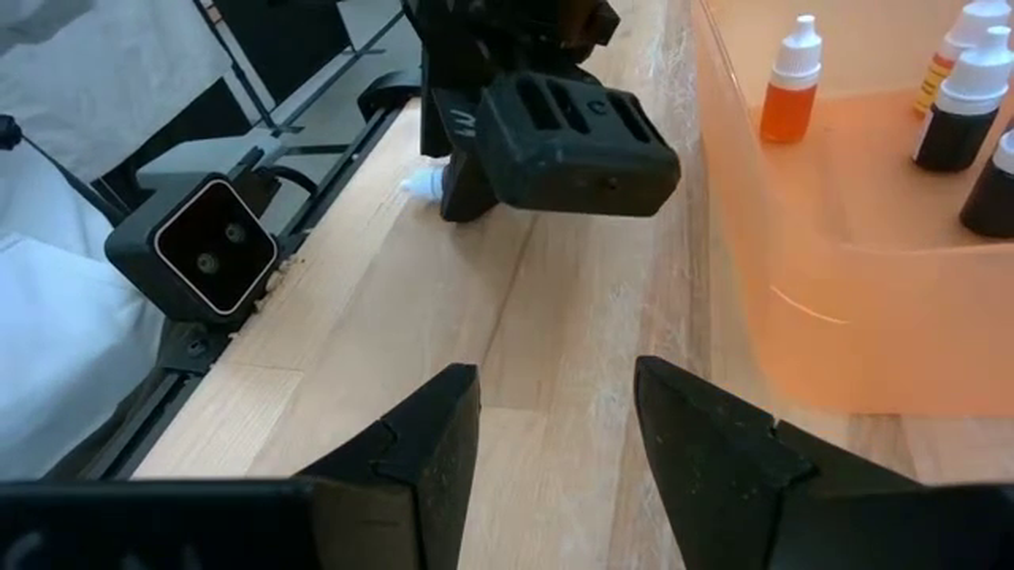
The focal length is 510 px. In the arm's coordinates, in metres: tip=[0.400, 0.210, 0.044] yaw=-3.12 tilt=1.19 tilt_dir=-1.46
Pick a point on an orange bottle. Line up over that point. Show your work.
Orange bottle: at (789, 81)
Going straight down, the gripper lands at: (586, 476)
Offset right in the picture ~ 0.099 m
Offset up in the picture ~ 0.134 m
Picture right, in the arm's axes = (cos(yaw), sin(yaw)) = (cos(-3.12), sin(-3.12)) = (-1.000, -0.022)
Picture up, in the arm's axes = (-sin(yaw), cos(yaw)) = (0.022, -1.000)
Move = offset right * picture right + offset up * picture up = 0.099 * (-1.000, -0.022) + 0.134 * (0.022, -1.000) = (-0.096, -0.136) m
New position = tip + move = (0.400, 0.210) + (-0.096, -0.136) = (0.304, 0.074) m
Length of the move = sqrt((-0.096)**2 + (-0.136)**2) = 0.166 m
Already lined up (within 0.02 m)? 0.166 >= 0.02, so no
